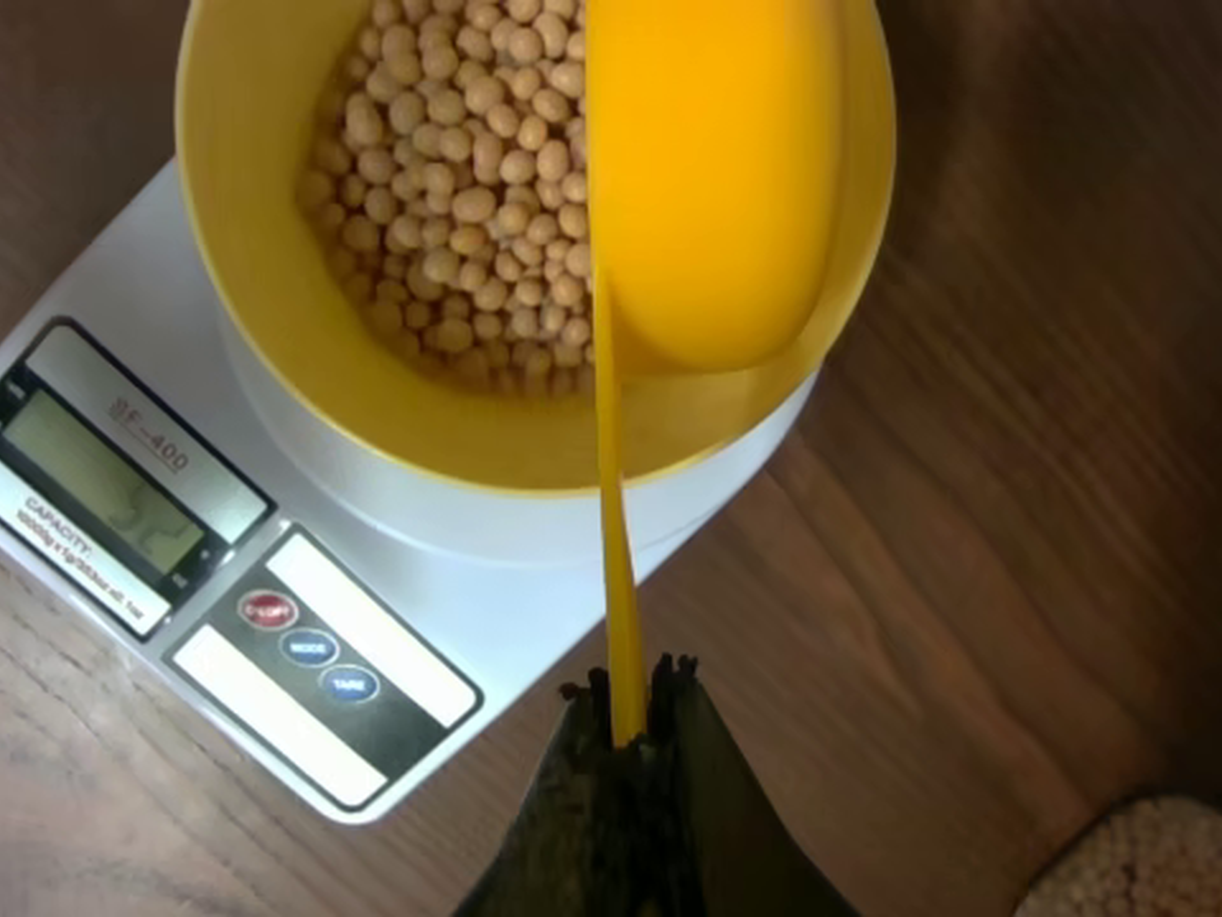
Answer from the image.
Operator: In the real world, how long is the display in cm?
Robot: 5.1 cm
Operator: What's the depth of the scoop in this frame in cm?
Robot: 9.3 cm
